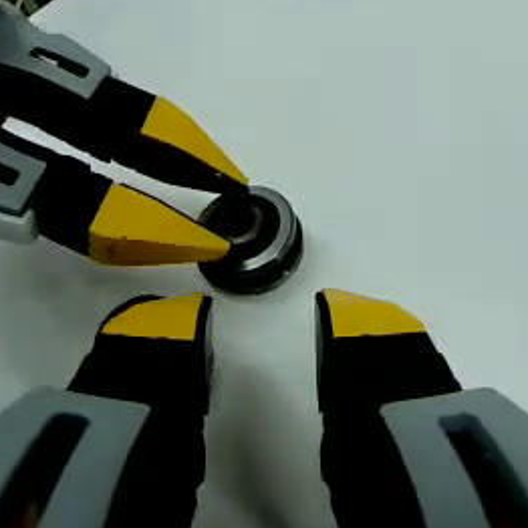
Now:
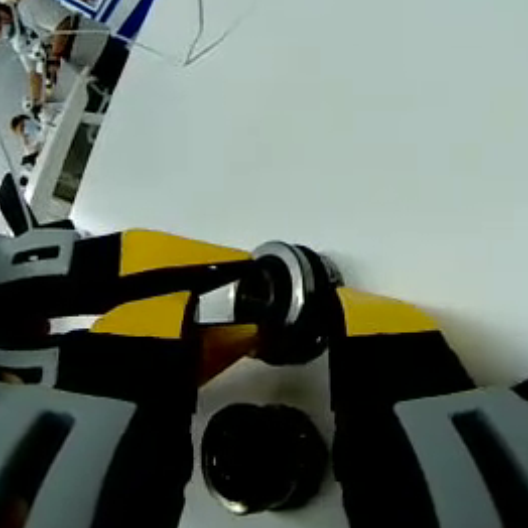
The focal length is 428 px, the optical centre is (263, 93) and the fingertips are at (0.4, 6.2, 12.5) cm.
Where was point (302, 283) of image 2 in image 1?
[285, 241]
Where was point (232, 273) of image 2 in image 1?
[224, 187]
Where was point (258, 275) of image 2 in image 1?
[247, 206]
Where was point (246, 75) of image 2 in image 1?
[290, 41]
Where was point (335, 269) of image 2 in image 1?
[299, 241]
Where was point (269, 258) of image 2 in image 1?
[265, 202]
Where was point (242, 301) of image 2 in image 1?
[218, 214]
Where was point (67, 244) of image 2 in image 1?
[98, 73]
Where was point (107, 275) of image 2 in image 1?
[123, 123]
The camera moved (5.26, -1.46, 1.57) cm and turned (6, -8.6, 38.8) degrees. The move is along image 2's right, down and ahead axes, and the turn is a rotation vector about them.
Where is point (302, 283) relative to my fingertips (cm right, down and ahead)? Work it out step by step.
In image 1: (285, 241)
Lens distortion: significant, but it mostly cancels in the depth
Without the rotation = (285, 241) rotated by (-6, 8.6, -38.8) degrees = (459, 223)
Disparity in x = 459 - 302 = 157 px
Pixels from centre = 459 - 263 = 196 px
Depth = (focal length * move right - pixels from centre * move ahead) / disparity = (428 * 5.26 - 196 * 1.57) / 157 = (2251.28 - 307.72) / 157 = 1943.56 / 157 = 12.4 cm
Right of the camera ~ 1.2 cm
Down from the camera ~ 5.9 cm
From the fingertips = (right, down, depth) - fingertips = (1.2, 5.9, 12.4) - (0.4, 6.2, 12.5) = (0.8, -0.3, -0.1) cm
Would the fingertips close on that exact spot? yes
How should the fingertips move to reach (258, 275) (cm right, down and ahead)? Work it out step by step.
In image 1: (247, 206)
Lens distortion: significant, but it mostly cancels in the depth
Without the rotation = (247, 206) rotated by (-6, 8.6, -38.8) degrees = (401, 217)
Disparity in x = 401 - 258 = 143 px
Pixels from centre = 401 - 263 = 138 px
Depth = (focal length * move right - pixels from centre * move ahead) / disparity = (428 * 5.26 - 138 * 1.57) / 143 = (2251.28 - 216.66) / 143 = 2034.62 / 143 = 14.2 cm
Right of the camera ~ -0.2 cm
Down from the camera ~ 6.4 cm
From the fingertips = (right, down, depth) - fingertips = (-0.2, 6.4, 14.2) - (0.4, 6.2, 12.5) = (-0.6, 0.2, 1.7) cm
Would the fingertips close on that exact spot? no
